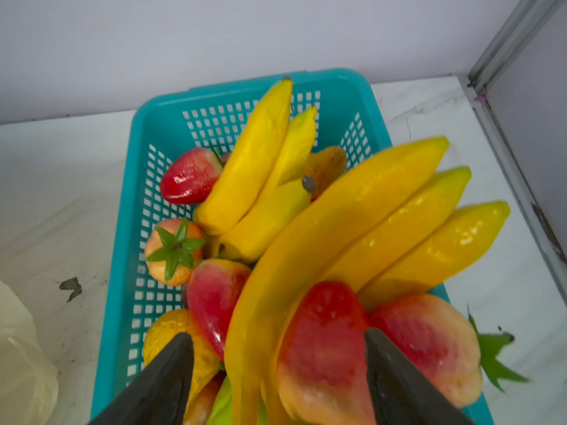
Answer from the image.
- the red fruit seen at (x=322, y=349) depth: 12.6 cm
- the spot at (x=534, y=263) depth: 29.0 cm
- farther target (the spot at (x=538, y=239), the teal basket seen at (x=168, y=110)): the spot at (x=538, y=239)
